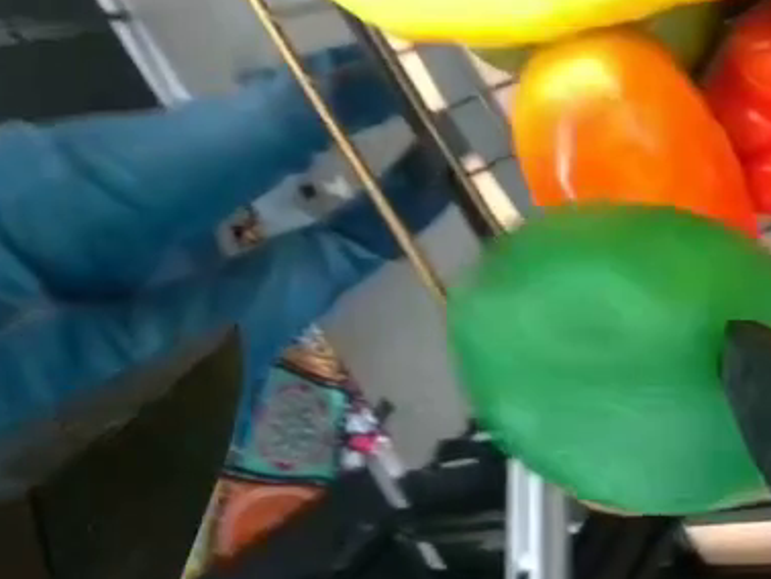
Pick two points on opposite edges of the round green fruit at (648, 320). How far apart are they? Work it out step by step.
True size ~ 6.0 cm
Edge pixels: (556, 482), (706, 218)
Apparent size = sqrt((706 - 556)**2 + (482 - 218)**2) = 304 px
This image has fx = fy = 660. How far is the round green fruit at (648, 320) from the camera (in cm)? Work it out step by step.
Distance = focal length * true size / apparent size = 660 * 6.0 / 304 = 13.0 cm
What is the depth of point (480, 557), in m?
0.442
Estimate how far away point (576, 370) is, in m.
0.123
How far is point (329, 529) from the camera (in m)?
0.532
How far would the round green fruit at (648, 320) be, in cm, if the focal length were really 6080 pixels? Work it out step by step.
Distance = focal length * true size / apparent size = 6080 * 6.0 / 304 = 120.0 cm
